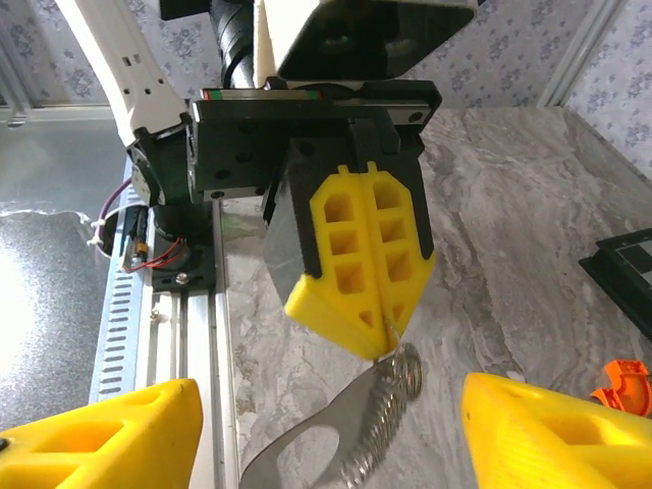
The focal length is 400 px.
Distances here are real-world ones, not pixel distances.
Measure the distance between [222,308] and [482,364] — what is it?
0.291 metres

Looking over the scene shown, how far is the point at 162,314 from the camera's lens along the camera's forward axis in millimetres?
430

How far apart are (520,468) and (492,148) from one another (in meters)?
0.716

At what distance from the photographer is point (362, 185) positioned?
13.7 cm

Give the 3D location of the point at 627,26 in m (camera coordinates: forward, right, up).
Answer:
(0.722, 0.548, 0.399)

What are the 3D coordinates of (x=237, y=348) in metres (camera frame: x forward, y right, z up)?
(0.412, -0.093, -0.108)

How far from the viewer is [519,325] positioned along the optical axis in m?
0.465

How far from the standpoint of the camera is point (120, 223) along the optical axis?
508 mm

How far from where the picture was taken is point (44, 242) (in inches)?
18.59

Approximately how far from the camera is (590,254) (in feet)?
1.817

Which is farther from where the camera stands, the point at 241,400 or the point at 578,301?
the point at 578,301

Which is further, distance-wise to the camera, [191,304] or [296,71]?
[191,304]

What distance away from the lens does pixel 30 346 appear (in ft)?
1.287

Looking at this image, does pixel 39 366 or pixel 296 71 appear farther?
pixel 39 366

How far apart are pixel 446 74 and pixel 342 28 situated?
0.775m

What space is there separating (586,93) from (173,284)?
87.3 centimetres

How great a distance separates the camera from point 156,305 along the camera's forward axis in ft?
1.430
